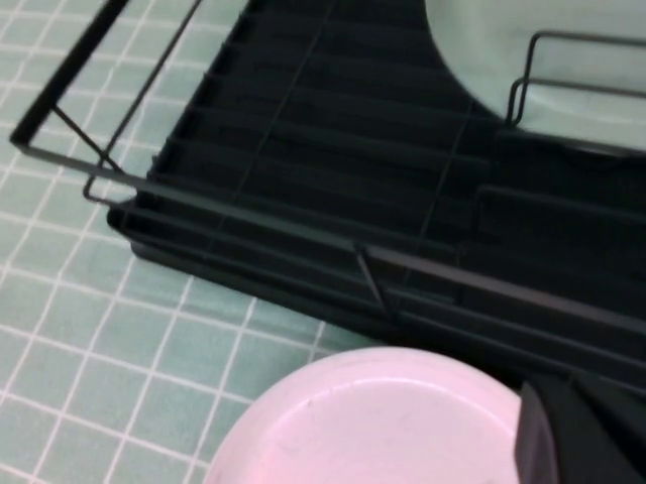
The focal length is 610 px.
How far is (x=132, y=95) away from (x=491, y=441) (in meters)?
0.370

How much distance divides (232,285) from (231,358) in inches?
1.87

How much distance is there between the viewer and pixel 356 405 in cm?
33.1

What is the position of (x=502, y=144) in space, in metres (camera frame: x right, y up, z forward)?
(0.119, 0.067, 0.390)

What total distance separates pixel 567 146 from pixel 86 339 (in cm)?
33.4

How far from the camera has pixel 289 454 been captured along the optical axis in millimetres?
330

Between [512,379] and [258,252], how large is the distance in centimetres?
17.1

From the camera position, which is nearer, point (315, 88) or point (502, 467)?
point (502, 467)

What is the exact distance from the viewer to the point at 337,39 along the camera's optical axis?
46.1cm

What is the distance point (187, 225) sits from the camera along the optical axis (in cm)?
40.8

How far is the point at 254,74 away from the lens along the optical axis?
0.467 m

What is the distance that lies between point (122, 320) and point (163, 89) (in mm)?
191

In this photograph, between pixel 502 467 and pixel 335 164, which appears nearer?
pixel 502 467

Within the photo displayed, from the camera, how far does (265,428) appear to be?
332 mm

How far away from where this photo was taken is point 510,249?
359 mm

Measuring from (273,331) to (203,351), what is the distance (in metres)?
0.047

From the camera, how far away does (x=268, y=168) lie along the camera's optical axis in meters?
0.427

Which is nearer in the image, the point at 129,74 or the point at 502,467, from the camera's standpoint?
the point at 502,467

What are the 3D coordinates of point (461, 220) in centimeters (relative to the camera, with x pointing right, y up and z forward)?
(9.0, 1.8, 37.5)

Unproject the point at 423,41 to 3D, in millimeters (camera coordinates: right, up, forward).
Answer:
(78, 149, 440)

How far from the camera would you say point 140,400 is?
384mm
